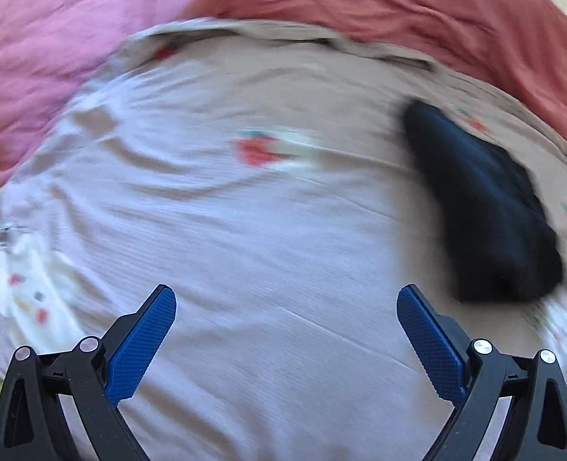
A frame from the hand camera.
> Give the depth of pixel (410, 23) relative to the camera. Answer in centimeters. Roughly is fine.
42 cm
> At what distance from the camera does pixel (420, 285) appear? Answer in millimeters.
209 mm
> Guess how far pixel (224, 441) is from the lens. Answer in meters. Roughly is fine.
0.13 m
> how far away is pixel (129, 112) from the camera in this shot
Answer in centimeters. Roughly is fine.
28 cm
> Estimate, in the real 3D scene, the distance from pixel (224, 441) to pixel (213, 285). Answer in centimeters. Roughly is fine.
11 cm
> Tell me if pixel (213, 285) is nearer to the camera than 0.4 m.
Yes
